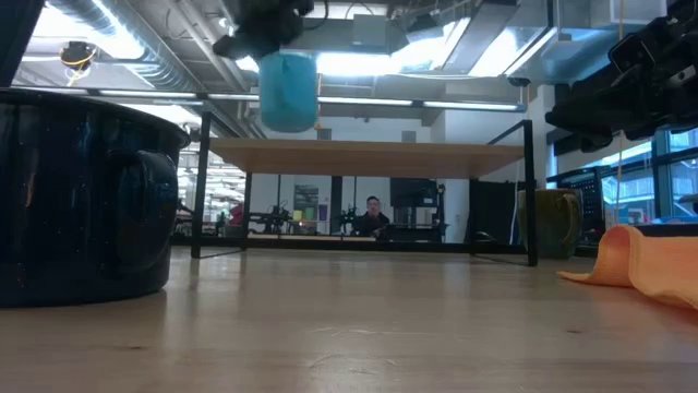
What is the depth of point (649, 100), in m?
0.336
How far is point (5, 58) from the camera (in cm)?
39.5
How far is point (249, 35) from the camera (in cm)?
54.2
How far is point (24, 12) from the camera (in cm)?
40.5
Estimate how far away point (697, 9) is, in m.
0.372
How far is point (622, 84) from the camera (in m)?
0.353
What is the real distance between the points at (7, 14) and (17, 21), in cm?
1.1
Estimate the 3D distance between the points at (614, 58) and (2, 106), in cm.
67.8
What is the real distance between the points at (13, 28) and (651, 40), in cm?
68.5
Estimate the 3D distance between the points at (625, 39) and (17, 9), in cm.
67.3
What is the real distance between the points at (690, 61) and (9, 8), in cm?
67.8
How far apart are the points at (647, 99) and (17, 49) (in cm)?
67.5
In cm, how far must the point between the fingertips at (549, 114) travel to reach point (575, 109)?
2.5
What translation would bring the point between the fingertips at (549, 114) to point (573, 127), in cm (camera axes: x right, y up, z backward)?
3.0, -1.3, -0.6
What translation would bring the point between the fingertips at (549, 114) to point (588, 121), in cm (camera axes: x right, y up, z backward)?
2.9, -1.2, 2.0
